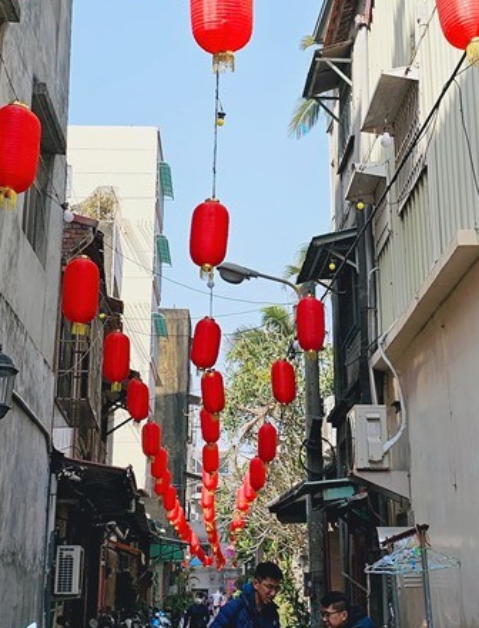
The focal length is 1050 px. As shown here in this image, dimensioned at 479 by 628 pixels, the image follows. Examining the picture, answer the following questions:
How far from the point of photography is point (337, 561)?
20.4 metres

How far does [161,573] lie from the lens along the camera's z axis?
1977 inches

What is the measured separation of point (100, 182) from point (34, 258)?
3058cm

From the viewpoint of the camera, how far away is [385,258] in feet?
46.7

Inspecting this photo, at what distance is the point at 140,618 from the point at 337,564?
5.51 m

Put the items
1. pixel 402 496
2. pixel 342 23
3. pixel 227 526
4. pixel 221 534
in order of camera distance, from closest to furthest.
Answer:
pixel 402 496 → pixel 342 23 → pixel 227 526 → pixel 221 534

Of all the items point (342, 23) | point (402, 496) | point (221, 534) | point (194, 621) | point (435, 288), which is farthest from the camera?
point (221, 534)

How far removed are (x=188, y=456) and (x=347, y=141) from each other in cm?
3879

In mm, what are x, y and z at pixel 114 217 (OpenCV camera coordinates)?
(-4044, -3155, 34183)

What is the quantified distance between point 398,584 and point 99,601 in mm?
13854

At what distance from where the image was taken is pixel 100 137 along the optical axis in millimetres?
45689

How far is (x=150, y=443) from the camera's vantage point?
2295cm

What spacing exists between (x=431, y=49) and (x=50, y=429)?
30.2ft

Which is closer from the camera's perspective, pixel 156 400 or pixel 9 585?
pixel 9 585

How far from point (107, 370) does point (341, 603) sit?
8.69 metres

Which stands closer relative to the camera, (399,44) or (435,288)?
(435,288)

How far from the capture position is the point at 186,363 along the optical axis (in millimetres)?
50447

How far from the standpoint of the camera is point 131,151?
4556 cm

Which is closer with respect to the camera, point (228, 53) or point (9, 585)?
point (228, 53)

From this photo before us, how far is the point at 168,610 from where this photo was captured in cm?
4322

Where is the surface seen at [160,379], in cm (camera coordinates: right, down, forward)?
(-366, 302, 4895)

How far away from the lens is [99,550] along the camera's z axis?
24168 millimetres

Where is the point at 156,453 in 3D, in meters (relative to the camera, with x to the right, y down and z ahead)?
(-1.87, 3.13, 23.80)
